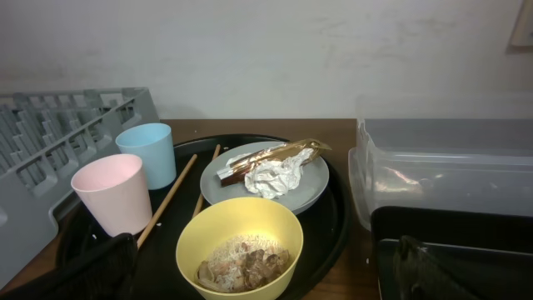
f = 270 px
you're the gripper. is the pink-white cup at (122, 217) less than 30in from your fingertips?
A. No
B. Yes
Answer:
B
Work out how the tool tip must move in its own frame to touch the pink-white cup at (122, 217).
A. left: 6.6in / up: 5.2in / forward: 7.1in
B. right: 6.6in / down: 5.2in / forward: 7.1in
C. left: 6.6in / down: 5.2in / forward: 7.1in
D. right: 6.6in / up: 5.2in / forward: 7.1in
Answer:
C
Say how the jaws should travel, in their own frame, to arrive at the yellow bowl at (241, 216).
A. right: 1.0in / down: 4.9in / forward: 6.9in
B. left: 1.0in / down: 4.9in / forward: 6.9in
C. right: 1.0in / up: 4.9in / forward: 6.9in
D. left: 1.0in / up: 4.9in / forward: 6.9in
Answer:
B
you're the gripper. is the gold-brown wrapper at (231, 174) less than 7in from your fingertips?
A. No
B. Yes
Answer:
A
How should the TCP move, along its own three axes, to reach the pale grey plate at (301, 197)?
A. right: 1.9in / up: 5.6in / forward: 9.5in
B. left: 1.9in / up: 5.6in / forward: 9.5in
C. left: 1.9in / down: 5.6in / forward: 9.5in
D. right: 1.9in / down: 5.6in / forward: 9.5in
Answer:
D
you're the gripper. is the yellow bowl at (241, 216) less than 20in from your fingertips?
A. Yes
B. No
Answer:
A
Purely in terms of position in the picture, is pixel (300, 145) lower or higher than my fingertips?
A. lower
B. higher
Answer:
B
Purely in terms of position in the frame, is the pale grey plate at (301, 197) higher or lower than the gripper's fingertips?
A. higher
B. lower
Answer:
A
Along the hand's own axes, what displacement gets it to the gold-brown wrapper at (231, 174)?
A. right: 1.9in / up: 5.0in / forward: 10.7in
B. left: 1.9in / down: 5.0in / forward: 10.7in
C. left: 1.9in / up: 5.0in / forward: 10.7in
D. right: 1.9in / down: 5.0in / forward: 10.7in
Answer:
B
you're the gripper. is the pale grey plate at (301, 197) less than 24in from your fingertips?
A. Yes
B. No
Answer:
A
